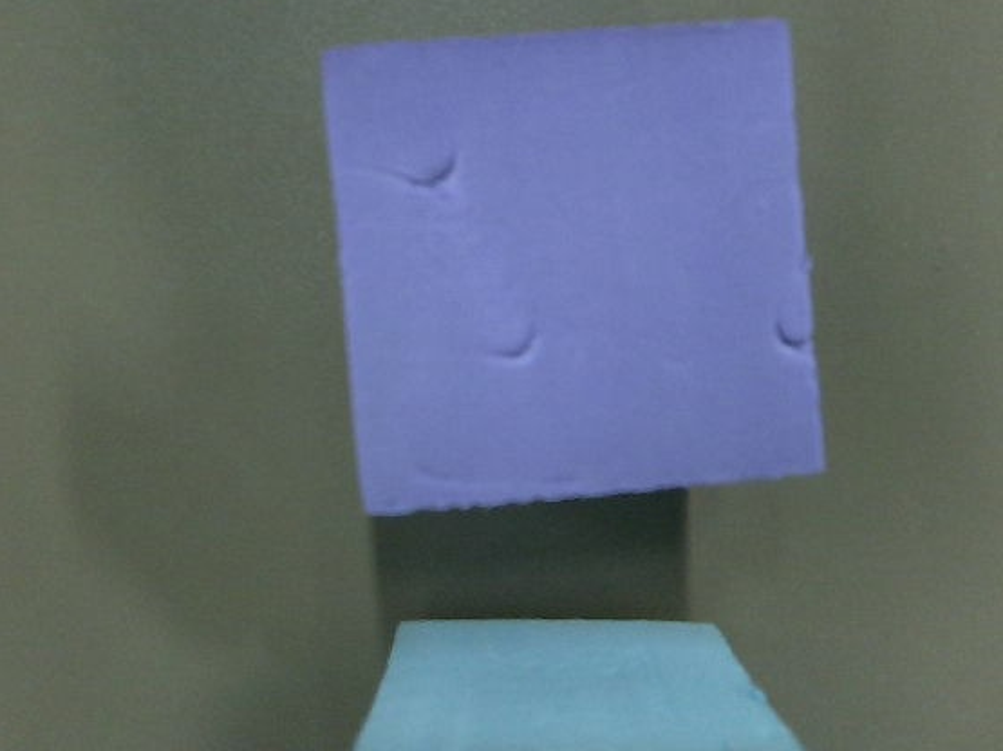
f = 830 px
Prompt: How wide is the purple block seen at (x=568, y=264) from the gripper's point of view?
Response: Approximately 0.060 metres

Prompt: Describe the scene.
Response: A purple, square-faced block with a few curved dents sits slightly tilted against a plain grey-green surface. Below it, a light blue piece comes in from the bottom edge of the photo, with a dark band between the two.

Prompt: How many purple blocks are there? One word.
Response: One

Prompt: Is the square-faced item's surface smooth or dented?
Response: Its surface is mostly smooth but has a few curved dents.

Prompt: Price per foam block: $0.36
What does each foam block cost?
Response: Each foam block costs $0.36.

